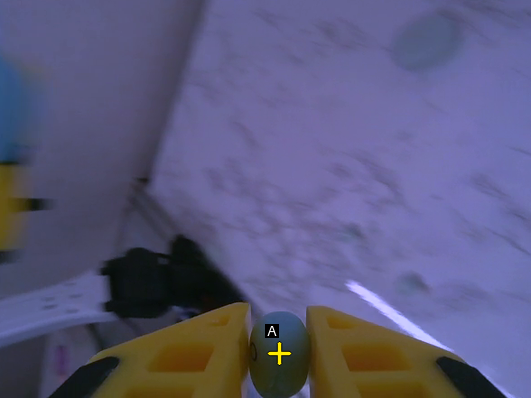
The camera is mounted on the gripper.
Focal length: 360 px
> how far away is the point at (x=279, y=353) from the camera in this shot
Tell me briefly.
I'd estimate 8.0 centimeters.
